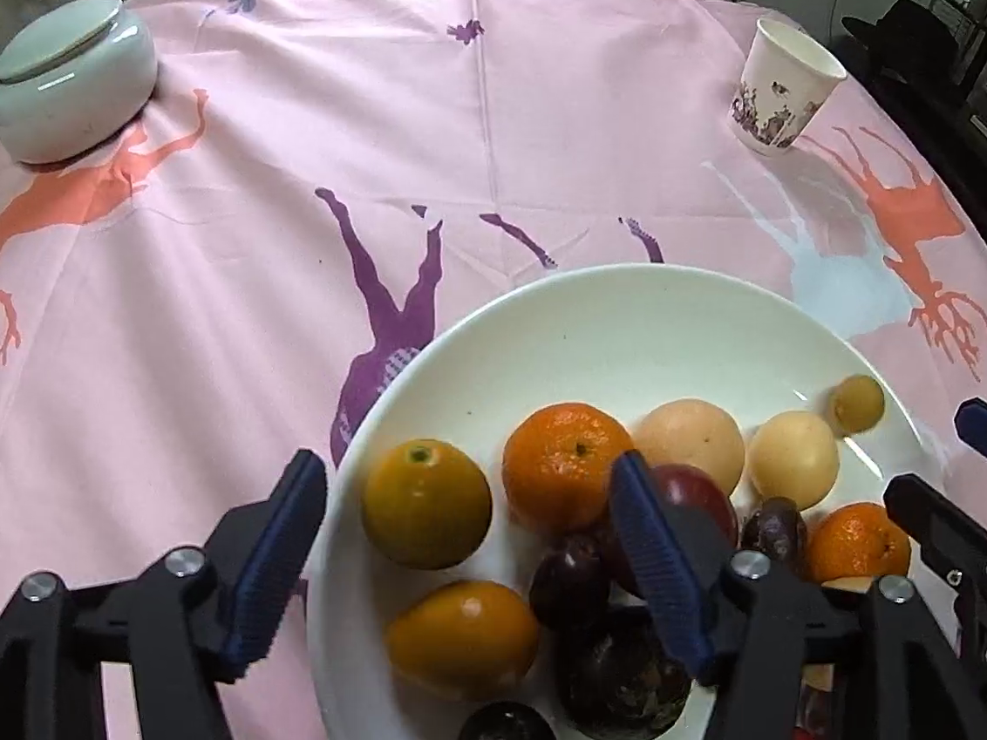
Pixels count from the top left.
[request] Does the lidded pale ceramic jar near 68,78 appear to the left or to the right of the yellow-orange citrus near 426,501 in the frame?
[reply] Left.
[request] Judging by depth from the camera, is the orange mandarin near 566,475 closer or farther than the printed paper cup near 779,84?
[reply] Closer.
[request] Which way must the small blurred yellow-green fruit near 858,401 move to reach the white plate near 552,307, left or right?
[reply] Left.
[request] Is the yellow-orange citrus near 426,501 under 0.091 m wide?
[reply] Yes.
